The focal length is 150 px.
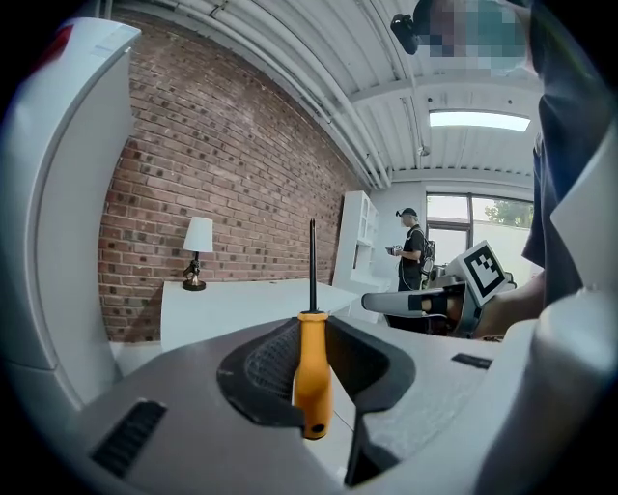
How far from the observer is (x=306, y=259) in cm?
158.8

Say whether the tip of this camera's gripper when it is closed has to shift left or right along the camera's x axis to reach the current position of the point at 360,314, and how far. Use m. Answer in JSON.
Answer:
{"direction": "right", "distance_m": 0.622}

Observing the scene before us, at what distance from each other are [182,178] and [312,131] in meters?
1.464

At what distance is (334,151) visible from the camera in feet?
6.055

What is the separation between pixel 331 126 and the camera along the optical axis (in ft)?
4.850

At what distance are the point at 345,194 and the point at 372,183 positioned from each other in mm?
1150

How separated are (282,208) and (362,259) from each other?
173.5 cm

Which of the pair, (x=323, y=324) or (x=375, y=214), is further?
(x=375, y=214)

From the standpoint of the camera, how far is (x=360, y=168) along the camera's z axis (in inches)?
95.54

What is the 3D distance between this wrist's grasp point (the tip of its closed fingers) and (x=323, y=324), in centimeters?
1.3

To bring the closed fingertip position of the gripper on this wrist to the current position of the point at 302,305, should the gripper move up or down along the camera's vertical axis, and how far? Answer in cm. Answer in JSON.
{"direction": "down", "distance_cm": 29.1}

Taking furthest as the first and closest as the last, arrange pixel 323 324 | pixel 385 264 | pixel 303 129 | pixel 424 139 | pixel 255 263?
pixel 385 264
pixel 424 139
pixel 303 129
pixel 255 263
pixel 323 324

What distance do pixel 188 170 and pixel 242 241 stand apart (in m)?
0.588

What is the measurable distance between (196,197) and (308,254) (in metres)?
1.174

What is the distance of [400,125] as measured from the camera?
1570 mm

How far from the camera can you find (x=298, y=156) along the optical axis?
1346 mm

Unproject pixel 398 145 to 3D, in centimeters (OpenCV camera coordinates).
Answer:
(151.4, -169.5, 198.7)

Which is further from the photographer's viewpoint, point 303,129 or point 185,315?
point 303,129

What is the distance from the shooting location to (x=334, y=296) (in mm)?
1052

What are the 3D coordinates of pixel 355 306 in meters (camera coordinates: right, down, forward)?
(0.578, 0.783, 1.704)

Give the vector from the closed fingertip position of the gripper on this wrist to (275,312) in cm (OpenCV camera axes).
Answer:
(-16.8, 26.8, 53.1)

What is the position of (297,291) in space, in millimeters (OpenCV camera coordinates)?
(-88, 348, 1049)

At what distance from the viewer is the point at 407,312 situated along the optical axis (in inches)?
5.95

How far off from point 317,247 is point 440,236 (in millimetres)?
2656

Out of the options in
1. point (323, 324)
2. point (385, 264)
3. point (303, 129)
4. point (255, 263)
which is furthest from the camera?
point (385, 264)

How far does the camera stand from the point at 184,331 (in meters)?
0.336
